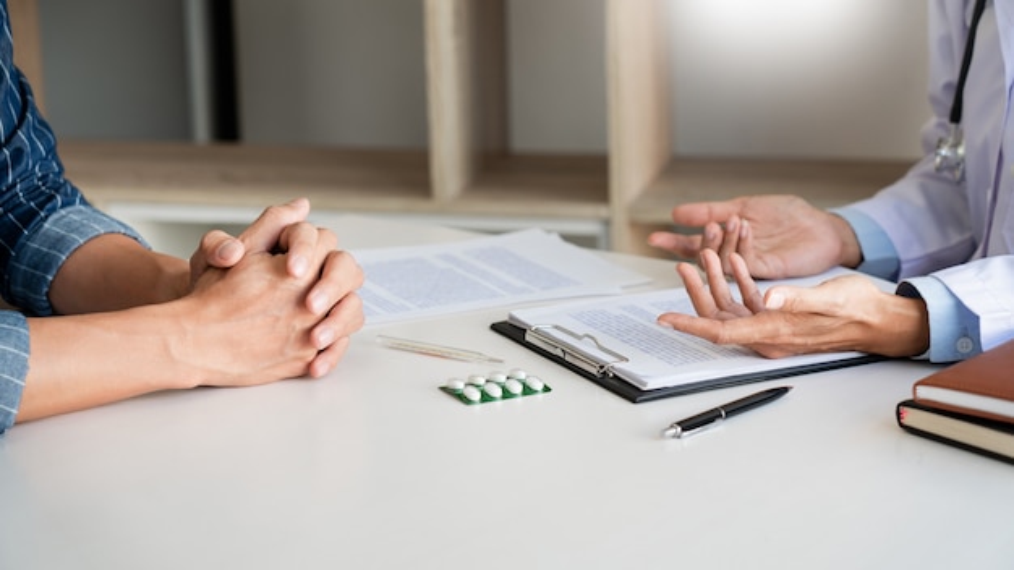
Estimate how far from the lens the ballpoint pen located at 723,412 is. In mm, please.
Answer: 1657 mm
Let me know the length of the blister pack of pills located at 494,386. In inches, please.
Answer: 3.5 in
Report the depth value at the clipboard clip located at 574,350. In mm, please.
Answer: 1802 mm
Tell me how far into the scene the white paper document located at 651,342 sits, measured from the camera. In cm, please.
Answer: 182.0 cm
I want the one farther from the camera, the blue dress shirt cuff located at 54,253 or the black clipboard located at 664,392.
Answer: the blue dress shirt cuff
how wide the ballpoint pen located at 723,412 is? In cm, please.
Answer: 1.1 cm
